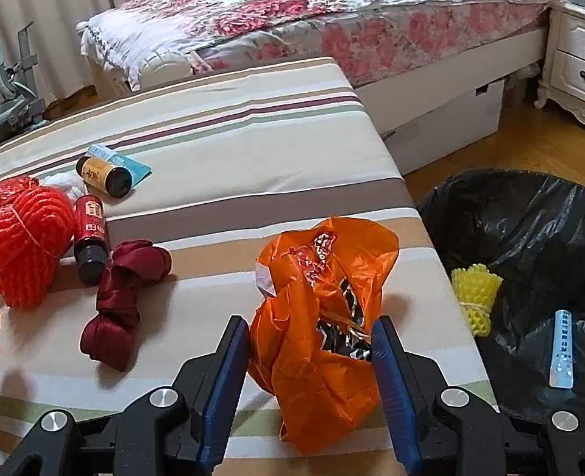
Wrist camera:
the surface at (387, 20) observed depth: 758 millimeters
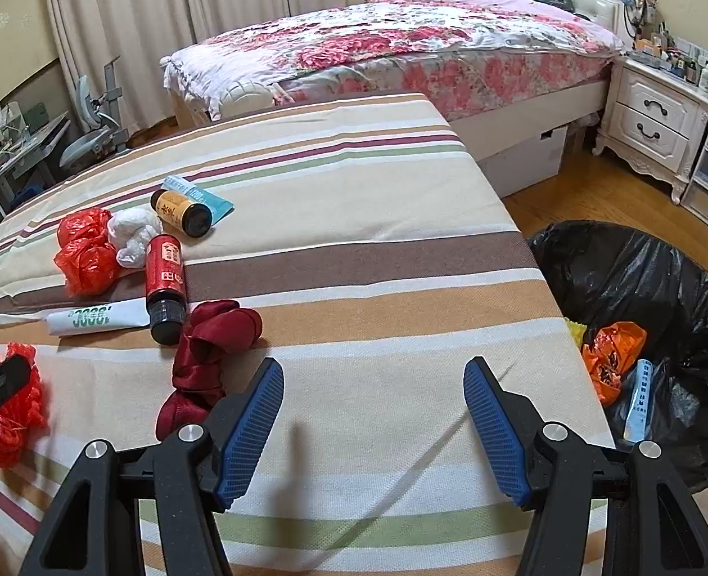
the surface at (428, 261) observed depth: 173 millimeters
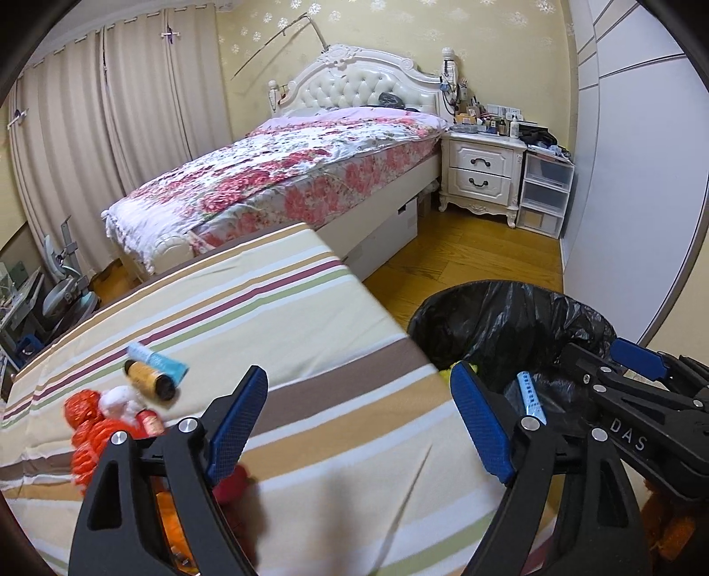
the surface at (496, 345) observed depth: 331 millimeters
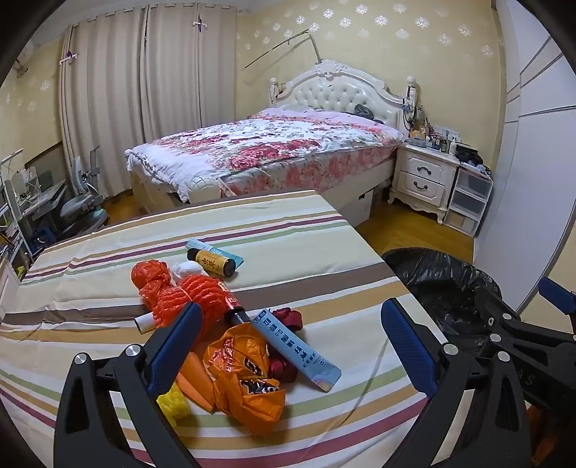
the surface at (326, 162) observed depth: 944 millimeters
